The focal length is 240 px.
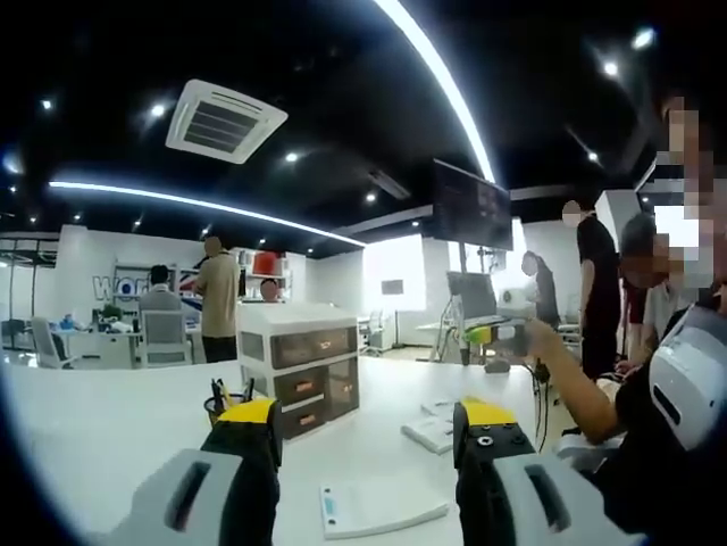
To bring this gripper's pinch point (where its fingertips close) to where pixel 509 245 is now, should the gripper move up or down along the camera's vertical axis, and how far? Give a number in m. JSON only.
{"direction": "up", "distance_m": 0.281}

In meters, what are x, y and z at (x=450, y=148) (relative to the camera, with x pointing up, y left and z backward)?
(1.815, -1.073, -2.599)

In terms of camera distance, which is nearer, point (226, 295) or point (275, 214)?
point (226, 295)

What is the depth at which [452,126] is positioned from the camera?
217.5 centimetres

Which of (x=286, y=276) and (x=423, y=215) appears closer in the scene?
(x=423, y=215)

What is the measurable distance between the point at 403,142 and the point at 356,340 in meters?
2.838

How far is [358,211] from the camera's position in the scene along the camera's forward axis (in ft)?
15.116

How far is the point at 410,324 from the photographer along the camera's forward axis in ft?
17.160

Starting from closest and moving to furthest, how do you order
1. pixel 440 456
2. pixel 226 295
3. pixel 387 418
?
pixel 440 456 → pixel 387 418 → pixel 226 295

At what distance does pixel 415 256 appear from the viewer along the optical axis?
5.385m

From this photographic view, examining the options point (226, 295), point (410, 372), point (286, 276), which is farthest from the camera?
point (286, 276)

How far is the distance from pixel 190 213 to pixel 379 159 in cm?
356.1

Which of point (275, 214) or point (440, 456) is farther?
point (275, 214)

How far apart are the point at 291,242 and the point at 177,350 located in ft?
14.881

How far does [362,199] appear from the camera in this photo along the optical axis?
4.138 m

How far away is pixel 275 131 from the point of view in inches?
83.94

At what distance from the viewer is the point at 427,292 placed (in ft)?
16.884

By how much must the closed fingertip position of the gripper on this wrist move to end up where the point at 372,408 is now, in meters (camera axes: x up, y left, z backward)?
(-0.238, -0.013, -0.402)

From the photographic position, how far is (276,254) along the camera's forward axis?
575.1 cm

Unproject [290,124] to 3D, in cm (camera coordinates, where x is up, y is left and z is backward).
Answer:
(178.2, 84.2, -206.8)

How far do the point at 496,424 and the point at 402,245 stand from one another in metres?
5.654

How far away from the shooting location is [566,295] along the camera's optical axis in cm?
333.1

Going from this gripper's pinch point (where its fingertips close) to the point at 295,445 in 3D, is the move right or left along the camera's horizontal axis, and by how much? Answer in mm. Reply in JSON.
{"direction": "left", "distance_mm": 126}

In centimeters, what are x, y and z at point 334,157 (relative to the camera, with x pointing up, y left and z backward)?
(173.3, 43.9, -282.4)

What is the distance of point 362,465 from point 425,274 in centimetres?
512.2

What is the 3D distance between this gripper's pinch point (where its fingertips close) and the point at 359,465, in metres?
0.282

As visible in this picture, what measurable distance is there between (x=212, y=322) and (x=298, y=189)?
8.860ft
